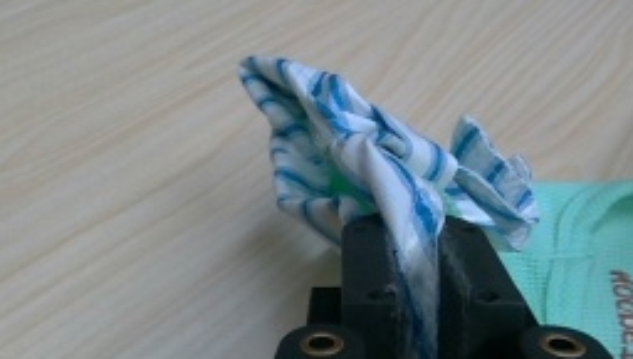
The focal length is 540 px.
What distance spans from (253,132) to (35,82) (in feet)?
0.357

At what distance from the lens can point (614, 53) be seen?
0.336m

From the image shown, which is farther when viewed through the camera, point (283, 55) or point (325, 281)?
point (283, 55)

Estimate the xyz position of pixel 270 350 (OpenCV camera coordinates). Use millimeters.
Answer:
(-16, 62, 193)

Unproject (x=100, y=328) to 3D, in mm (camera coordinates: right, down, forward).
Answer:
(-77, 54, 195)

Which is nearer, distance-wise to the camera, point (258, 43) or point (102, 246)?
point (102, 246)

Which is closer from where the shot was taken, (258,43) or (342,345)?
(342,345)

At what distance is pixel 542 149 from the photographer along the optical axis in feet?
0.896

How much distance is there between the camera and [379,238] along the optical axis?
102 millimetres

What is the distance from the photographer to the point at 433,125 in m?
0.279

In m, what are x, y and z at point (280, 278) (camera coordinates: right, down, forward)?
(-0.014, 0.040, 0.213)

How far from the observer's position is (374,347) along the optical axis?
3.11 inches

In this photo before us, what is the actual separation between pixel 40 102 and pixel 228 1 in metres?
0.125

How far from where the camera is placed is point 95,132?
25.7 cm

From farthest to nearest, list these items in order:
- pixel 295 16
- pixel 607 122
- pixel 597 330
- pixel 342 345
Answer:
pixel 295 16, pixel 607 122, pixel 597 330, pixel 342 345

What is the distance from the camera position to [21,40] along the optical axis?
0.971 feet

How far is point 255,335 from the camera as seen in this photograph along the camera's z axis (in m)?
0.197

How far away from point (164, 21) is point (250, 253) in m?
0.164

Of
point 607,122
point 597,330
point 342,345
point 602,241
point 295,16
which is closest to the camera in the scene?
point 342,345

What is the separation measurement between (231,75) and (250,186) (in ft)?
0.250

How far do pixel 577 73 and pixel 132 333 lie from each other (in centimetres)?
28.3

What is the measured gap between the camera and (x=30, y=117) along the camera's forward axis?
0.261 m

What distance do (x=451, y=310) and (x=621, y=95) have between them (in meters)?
0.284
